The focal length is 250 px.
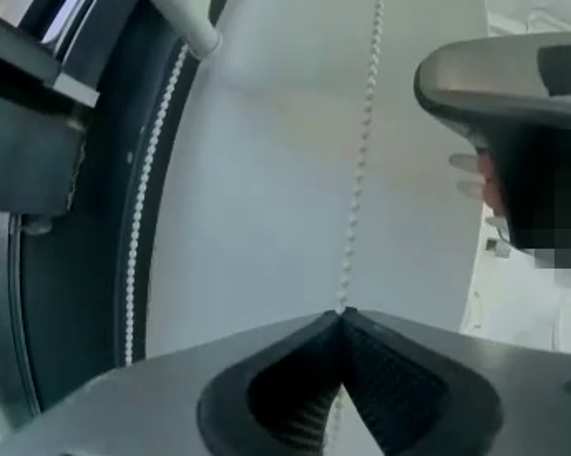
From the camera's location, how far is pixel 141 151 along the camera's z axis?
0.15 meters

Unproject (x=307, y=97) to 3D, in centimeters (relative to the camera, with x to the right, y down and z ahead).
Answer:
(1.3, -9.0, 15.7)

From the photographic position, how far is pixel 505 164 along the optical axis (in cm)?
7.4

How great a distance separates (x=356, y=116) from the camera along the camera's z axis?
0.492 feet

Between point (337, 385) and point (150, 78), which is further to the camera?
point (150, 78)

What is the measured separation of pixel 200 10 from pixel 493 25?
195.1cm

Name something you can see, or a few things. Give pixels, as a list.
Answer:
- bead chain (370, 87)

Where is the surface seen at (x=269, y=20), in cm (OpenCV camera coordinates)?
(-1.9, -16.2, 16.0)

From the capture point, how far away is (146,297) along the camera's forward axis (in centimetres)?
18.6

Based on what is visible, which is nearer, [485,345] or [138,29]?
[485,345]

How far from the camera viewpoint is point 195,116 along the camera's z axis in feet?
0.58

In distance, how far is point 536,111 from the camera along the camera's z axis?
49 millimetres

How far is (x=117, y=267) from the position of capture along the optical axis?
157mm

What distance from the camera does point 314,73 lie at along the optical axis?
15.5cm

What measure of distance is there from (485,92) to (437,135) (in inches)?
3.46

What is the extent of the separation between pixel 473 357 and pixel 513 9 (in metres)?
2.35

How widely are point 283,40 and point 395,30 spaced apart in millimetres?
87

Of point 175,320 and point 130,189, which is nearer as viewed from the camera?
point 130,189
